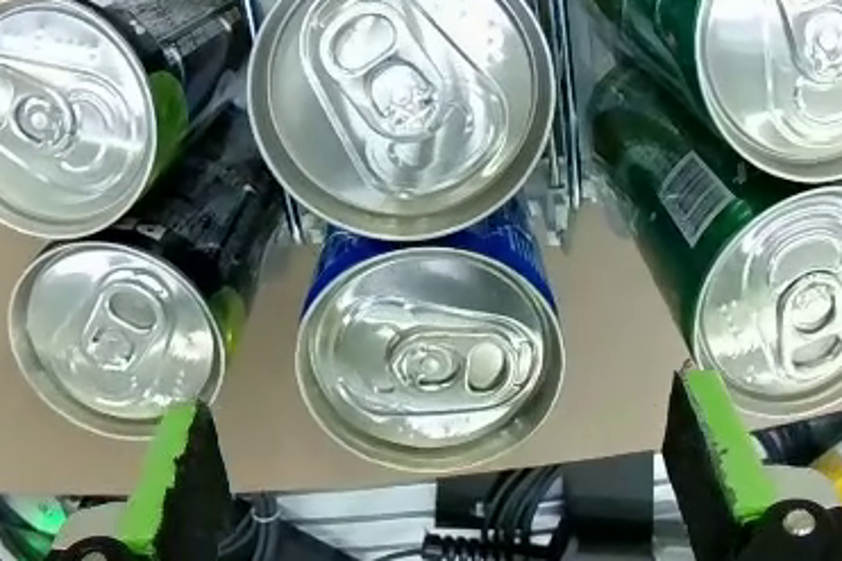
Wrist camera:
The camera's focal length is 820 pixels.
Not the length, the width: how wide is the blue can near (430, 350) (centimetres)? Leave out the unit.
5.0

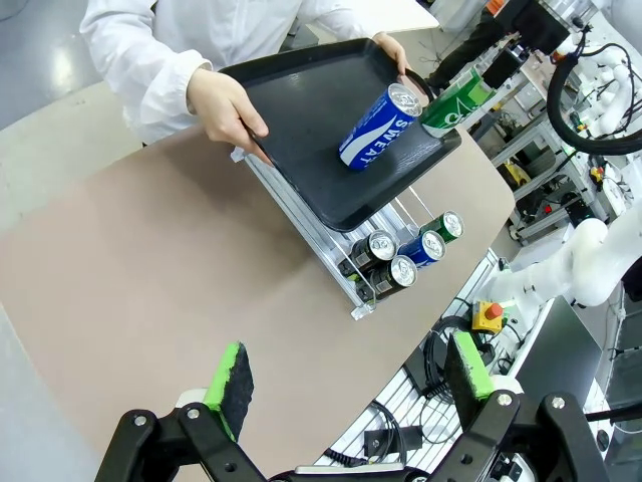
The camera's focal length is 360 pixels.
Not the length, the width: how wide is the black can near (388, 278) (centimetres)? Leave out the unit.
5.0

